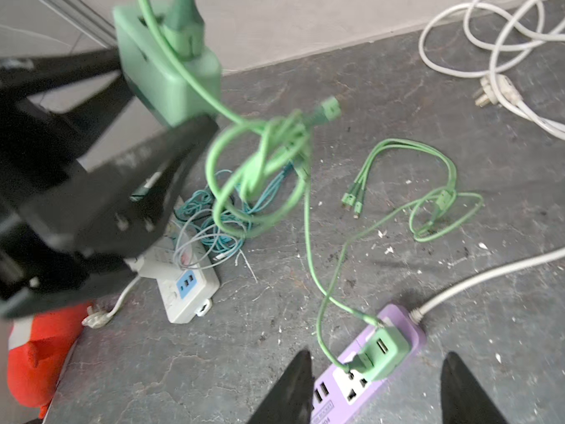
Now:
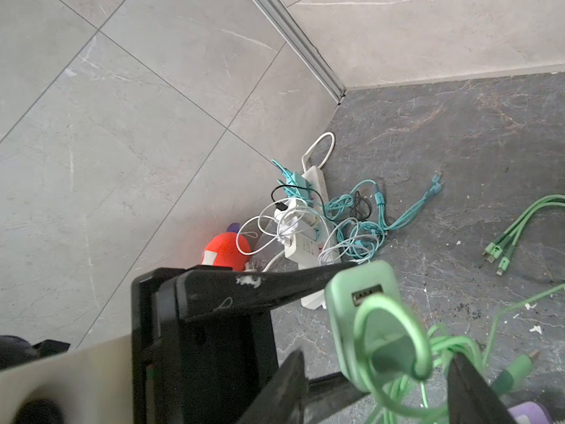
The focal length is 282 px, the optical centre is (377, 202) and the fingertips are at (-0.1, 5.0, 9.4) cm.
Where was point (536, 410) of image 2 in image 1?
[394, 309]
